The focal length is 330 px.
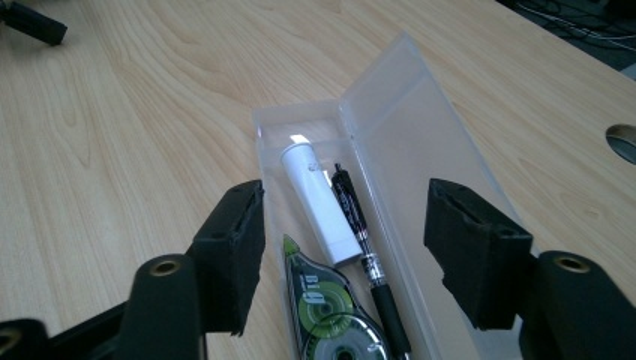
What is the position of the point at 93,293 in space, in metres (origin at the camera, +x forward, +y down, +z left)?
(0.197, 0.068, 0.136)

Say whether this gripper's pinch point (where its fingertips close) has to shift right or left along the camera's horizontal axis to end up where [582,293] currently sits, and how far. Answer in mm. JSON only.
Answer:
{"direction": "right", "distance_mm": 38}

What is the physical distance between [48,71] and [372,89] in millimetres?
296

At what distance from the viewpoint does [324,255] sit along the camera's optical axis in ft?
0.68

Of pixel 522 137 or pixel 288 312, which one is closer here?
pixel 288 312

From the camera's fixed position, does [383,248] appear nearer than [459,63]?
Yes

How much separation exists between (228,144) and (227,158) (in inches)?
0.53

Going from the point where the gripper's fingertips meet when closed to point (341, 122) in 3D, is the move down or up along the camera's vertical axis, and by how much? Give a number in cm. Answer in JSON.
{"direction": "up", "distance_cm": 5.9}

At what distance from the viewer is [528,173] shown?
0.854ft

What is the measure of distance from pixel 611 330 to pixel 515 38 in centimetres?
40.1

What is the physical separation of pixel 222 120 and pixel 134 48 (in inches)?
5.44

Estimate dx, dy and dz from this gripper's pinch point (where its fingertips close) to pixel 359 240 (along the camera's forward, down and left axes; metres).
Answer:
(0.098, 0.030, -0.018)

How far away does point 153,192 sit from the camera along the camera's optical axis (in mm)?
236

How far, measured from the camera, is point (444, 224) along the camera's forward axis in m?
0.09

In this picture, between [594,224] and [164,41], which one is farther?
[164,41]

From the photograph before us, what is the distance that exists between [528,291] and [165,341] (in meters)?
0.07

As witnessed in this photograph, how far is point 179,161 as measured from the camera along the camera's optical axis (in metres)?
0.25

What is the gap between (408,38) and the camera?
21.1 centimetres

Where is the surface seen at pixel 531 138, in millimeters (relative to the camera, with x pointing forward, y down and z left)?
(281, -37, -187)

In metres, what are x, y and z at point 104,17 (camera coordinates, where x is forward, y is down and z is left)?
(0.348, -0.176, 0.229)

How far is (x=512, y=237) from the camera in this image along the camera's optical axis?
68 millimetres

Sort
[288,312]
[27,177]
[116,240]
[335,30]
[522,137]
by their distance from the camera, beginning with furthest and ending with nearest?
[335,30] > [522,137] > [27,177] > [116,240] > [288,312]

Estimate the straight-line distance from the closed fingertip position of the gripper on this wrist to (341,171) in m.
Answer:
0.13

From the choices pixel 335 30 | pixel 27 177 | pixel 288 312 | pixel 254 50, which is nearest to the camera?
pixel 288 312

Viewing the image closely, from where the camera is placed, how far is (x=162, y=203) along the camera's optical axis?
23.1cm

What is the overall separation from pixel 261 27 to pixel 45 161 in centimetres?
23.4

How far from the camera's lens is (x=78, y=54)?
31.3 cm
